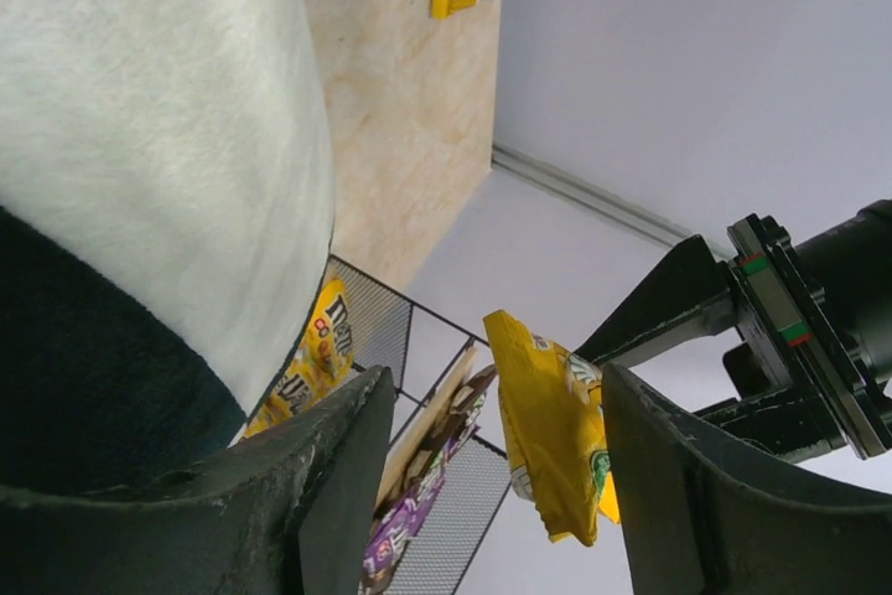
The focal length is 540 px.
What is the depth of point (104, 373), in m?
0.09
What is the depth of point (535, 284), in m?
0.79
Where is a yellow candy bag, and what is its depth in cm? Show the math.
Location: (548, 381)
Endpoints: (540, 338), (574, 535)
Apparent span = √((574 − 540)² + (535 − 338)²) = 200 px
True span ≈ 5.6 cm
Depth = focal length × true span ÷ apparent span = 540 × 5.6 ÷ 200 = 15.1 cm
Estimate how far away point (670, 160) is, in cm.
72.1
